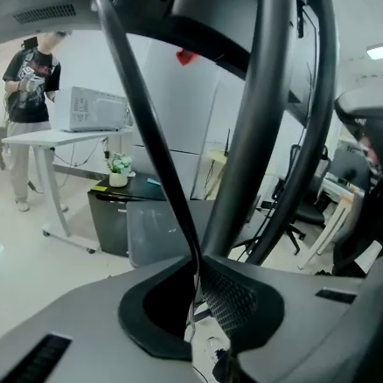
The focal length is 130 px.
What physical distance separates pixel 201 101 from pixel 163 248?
99.8 centimetres

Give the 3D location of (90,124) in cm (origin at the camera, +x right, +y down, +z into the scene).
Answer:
(-64.2, -42.0, 66.6)

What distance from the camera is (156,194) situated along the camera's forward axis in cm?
75.8

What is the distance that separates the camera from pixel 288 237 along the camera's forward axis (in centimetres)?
128.7

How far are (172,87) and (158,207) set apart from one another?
87.5 centimetres

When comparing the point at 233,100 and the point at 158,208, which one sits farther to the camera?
the point at 233,100

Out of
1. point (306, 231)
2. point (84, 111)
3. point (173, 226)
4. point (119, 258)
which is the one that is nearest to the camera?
point (173, 226)

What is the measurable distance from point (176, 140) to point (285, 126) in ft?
4.26

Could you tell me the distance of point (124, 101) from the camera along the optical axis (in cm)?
79.8

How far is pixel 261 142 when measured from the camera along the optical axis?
123 mm

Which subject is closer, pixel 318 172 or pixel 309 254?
pixel 309 254

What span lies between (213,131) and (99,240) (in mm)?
1383

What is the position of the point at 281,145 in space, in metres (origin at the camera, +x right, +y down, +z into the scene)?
(1.086, -0.551, 1.339)

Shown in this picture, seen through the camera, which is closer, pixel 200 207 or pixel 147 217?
pixel 147 217

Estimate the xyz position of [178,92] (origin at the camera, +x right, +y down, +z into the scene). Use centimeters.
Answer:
(-9.8, -70.8, 80.7)

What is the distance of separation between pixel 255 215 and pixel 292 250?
117.1 centimetres

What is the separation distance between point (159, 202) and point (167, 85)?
86.1 cm

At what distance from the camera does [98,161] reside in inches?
64.01

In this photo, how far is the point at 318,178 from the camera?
1.19 metres

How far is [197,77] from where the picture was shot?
774mm

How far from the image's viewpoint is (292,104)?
0.914 ft

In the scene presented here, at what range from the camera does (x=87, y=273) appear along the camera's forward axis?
674 millimetres

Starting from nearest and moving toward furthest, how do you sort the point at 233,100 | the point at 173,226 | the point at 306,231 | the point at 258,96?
1. the point at 258,96
2. the point at 173,226
3. the point at 233,100
4. the point at 306,231
